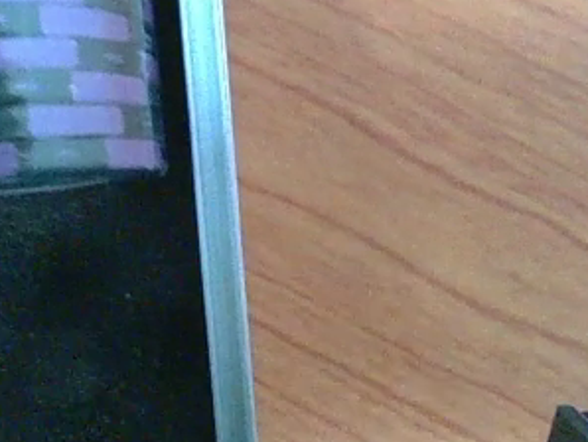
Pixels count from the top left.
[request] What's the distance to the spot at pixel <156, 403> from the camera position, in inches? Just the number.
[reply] 4.6
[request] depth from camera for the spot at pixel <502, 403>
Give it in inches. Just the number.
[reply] 5.0
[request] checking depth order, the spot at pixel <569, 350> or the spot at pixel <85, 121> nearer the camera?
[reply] spot at pixel <85, 121>
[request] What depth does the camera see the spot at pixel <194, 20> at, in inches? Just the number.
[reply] 4.5
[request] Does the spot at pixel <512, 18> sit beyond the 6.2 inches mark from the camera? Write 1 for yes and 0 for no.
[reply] 0
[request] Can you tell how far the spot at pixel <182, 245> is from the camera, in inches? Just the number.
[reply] 4.5
